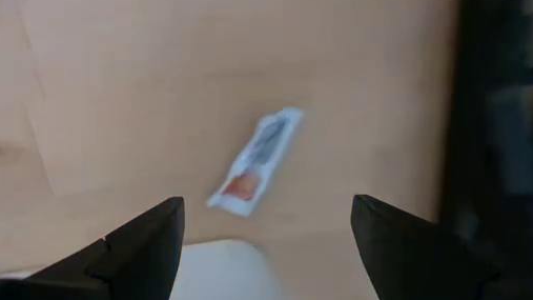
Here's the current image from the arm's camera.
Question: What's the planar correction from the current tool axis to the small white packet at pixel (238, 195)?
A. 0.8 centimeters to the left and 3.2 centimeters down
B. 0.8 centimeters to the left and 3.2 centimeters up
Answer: A

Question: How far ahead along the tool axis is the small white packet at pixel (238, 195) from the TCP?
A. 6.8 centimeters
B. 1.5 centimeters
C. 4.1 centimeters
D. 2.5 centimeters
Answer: A

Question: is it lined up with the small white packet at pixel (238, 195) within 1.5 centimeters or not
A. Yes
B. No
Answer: B

